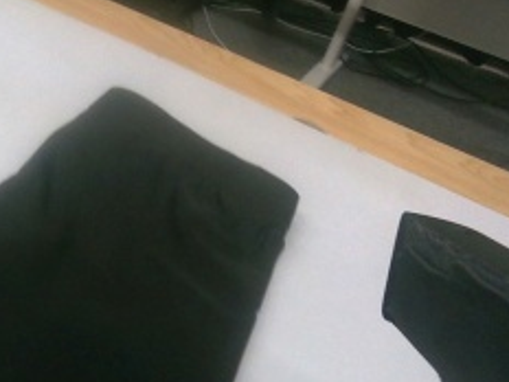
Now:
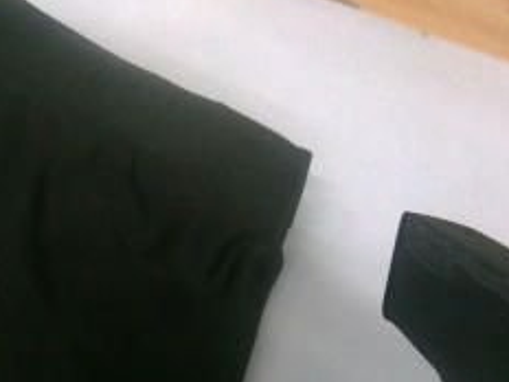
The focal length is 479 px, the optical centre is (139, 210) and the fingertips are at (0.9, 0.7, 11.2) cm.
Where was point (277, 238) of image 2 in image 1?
[284, 229]
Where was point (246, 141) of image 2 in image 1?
[271, 183]
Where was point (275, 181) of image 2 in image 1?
[280, 199]
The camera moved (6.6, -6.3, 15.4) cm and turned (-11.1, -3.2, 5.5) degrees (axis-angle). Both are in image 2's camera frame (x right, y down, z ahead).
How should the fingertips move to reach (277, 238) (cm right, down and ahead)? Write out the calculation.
Match in image 1: (284, 229)
Lens distortion: small
Corrected for the turn = (284, 229) rotated by (11.1, 3.2, -5.5) degrees = (313, 119)
Disparity in y = 119 - 238 = -119 px
Pixels from centre = 119 - 210 = -91 px
Depth = (focal length * move down - pixels from centre * move ahead) / disparity = (479 * (-6.3) - (-91) * 15.4) / (-119) = (-3017.7 - (-1401.4)) / (-119) = -1616.3 / (-119) = 13.6 cm
Right of the camera = (x - centre x) * depth / focal length = (277 - 139) * 13.6 / 479 = 3.9 cm
Down from the camera = (y - centre y) * depth / focal length = (238 - 210) * 13.6 / 479 = 0.8 cm
Offset = (right, down, depth) - fingertips = (3.9, 0.8, 13.6) - (0.9, 0.7, 11.2) = (3.0, 0.1, 2.4) cm
Would the fingertips close on that exact spot? no
